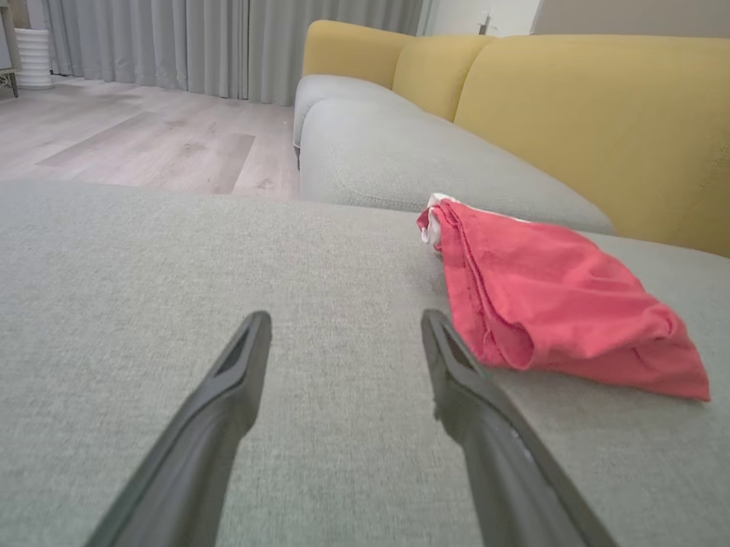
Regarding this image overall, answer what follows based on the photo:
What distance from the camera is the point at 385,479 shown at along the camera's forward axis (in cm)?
15.8

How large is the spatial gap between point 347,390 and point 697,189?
78.5 cm

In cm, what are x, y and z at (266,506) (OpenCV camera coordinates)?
(-3.8, 9.0, 13.9)

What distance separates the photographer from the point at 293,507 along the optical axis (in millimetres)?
141

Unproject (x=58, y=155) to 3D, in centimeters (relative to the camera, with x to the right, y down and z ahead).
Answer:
(-121.5, -47.1, 143.2)

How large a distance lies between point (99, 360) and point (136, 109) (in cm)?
277.4

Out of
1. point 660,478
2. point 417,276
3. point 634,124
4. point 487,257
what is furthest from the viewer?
point 634,124

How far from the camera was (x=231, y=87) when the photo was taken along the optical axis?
3289 millimetres

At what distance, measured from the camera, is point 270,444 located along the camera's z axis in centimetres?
16.0

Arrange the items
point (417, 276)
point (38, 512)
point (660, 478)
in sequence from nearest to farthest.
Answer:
1. point (38, 512)
2. point (660, 478)
3. point (417, 276)

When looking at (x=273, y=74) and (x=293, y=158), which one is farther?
(x=273, y=74)

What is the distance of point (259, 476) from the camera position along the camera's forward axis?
148mm

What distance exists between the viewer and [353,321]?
236mm

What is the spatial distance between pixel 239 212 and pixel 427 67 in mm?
1958

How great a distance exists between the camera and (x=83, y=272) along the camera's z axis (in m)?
0.23

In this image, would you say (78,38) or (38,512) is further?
(78,38)

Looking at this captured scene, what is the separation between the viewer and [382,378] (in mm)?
201

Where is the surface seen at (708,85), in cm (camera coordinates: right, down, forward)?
(58.2, -31.9, 65.9)

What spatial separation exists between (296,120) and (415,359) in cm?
186.3

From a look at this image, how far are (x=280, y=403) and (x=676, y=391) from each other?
231mm

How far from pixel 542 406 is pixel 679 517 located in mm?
73

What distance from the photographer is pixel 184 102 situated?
276.4 cm

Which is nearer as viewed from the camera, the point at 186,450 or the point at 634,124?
the point at 186,450
